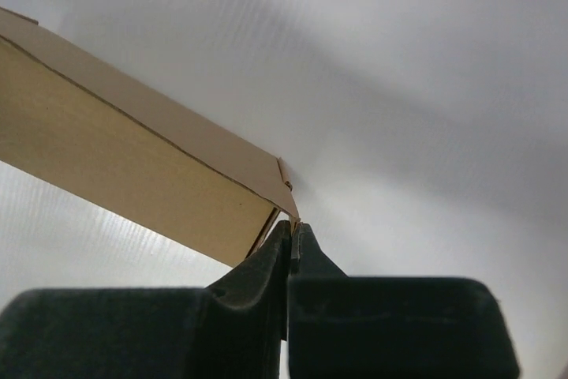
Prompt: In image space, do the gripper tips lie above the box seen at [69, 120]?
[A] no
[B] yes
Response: [A] no

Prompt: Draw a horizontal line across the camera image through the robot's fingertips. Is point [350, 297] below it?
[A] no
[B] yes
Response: [B] yes

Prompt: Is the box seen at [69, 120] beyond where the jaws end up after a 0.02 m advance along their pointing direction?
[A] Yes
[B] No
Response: [A] Yes

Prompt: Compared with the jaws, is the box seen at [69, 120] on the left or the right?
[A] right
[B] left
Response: [B] left

